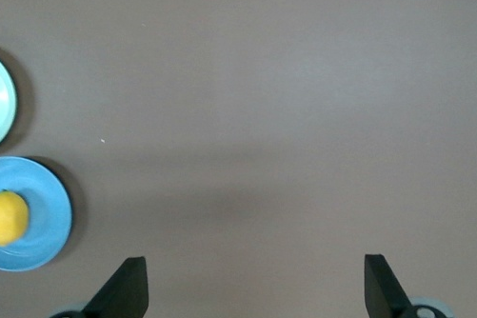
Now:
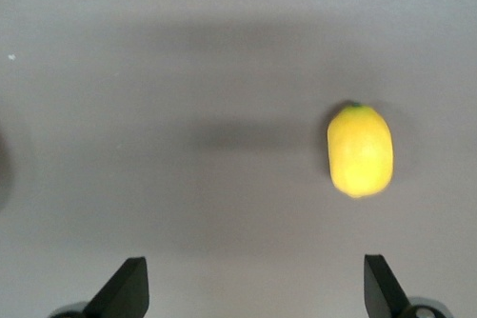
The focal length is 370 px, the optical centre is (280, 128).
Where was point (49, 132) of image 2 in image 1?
[123, 186]
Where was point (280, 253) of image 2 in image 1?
[276, 259]
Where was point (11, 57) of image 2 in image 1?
[103, 141]
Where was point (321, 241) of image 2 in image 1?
[303, 246]
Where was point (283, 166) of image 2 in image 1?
[275, 196]
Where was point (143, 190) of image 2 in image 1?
[184, 222]
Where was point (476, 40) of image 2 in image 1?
[374, 115]
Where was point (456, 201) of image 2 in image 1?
[381, 209]
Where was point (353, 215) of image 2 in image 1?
[321, 225]
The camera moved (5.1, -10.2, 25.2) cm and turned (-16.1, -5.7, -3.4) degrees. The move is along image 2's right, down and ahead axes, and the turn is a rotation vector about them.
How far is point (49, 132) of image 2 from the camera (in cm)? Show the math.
Match in image 1: (123, 186)
Lens distortion: small
Without the rotation = (123, 186) rotated by (16.1, 5.7, 3.4) degrees = (165, 73)
Disparity in x = 165 - 49 = 116 px
Pixels from centre = 165 - 280 = -115 px
Depth = (focal length × move right - pixels from centre × move ahead) / disparity = (370 × 5.1 - (-115) × 25.2) / 116 = (1887 - (-2898)) / 116 = 4785 / 116 = 41.2 cm
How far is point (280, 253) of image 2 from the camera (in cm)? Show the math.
Match in image 1: (276, 259)
Lens distortion: small
Without the rotation = (276, 259) rotated by (16.1, 5.7, 3.4) degrees = (308, 151)
Disparity in y = 151 - 253 = -102 px
Pixels from centre = 151 - 128 = 23 px
Depth = (focal length × move down - pixels from centre × move ahead) / disparity = (370 × (-10.2) - 23 × 25.2) / (-102) = (-3774 - 579.6) / (-102) = -4353.6 / (-102) = 42.7 cm
